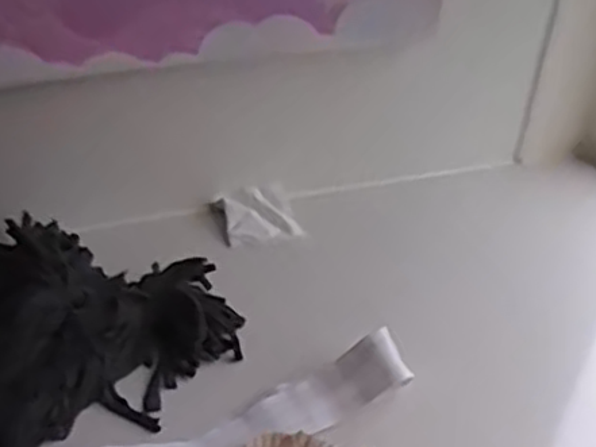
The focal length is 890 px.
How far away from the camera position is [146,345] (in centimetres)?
76.5

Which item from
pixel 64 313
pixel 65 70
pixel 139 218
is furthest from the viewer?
pixel 139 218

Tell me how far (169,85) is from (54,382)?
0.988ft

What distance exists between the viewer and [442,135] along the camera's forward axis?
3.376 ft

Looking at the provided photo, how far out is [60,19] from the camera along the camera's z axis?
30.99 inches

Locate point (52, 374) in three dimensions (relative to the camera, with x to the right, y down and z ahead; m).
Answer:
(-0.198, 0.122, 0.701)

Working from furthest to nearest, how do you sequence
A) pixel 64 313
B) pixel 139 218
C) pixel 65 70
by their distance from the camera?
1. pixel 139 218
2. pixel 65 70
3. pixel 64 313

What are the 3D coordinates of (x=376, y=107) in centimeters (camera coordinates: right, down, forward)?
(8.2, -12.0, 95.6)

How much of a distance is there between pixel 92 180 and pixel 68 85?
97mm

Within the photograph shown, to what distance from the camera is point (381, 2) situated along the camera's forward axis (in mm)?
880

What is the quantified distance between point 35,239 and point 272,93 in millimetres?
269

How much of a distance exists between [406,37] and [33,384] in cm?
49.4

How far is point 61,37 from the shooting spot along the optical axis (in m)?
0.80

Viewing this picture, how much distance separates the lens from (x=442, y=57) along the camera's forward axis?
94.6 centimetres

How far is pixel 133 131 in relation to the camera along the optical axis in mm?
860

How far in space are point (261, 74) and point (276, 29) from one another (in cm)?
4.5

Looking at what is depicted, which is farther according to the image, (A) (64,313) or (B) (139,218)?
(B) (139,218)

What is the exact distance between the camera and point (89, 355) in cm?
72.5

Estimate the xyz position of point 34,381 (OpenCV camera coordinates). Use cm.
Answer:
(-21.0, 12.6, 69.6)

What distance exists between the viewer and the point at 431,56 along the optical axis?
3.080 feet

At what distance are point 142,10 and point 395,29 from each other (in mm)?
251

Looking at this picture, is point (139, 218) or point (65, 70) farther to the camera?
point (139, 218)
